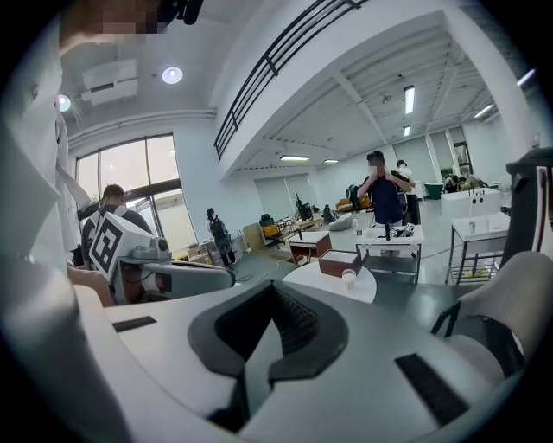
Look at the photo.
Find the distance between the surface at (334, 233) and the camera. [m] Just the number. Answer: 3.98
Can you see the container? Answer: Yes.
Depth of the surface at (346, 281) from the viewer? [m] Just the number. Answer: 0.48
